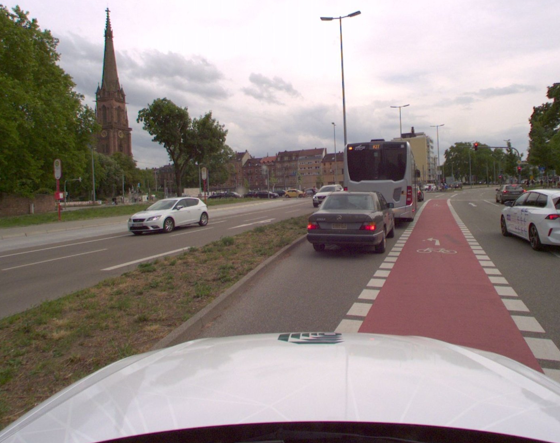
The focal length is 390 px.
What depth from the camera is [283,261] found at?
8.20m

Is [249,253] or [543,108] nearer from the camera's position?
[249,253]

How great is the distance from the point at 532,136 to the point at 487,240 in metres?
24.2

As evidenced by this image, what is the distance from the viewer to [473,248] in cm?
922

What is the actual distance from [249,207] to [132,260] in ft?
90.3

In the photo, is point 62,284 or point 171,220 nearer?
point 62,284

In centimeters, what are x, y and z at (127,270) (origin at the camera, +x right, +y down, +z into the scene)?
(-306, 95, 823)

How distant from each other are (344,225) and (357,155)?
648 cm

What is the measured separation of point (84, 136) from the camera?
1835 inches

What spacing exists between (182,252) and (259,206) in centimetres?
2762

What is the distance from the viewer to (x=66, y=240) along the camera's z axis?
16.9 metres

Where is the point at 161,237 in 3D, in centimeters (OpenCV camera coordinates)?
(-429, 54, 1471)

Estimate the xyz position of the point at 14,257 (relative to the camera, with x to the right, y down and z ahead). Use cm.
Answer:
(-794, 99, 1243)

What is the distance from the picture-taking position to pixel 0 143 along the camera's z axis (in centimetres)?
3044

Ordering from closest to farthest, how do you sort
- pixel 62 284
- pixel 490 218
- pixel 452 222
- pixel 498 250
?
pixel 62 284 < pixel 498 250 < pixel 452 222 < pixel 490 218

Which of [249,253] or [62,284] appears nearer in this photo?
[62,284]

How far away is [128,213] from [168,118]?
15.5 meters

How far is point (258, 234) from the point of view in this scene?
41.6ft

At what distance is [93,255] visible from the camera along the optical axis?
437 inches

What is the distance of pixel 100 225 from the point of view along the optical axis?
22.2 metres

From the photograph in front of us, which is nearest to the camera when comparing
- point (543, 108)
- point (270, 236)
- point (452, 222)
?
point (270, 236)

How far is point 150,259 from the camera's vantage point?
31.2 feet

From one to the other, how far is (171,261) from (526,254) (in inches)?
297
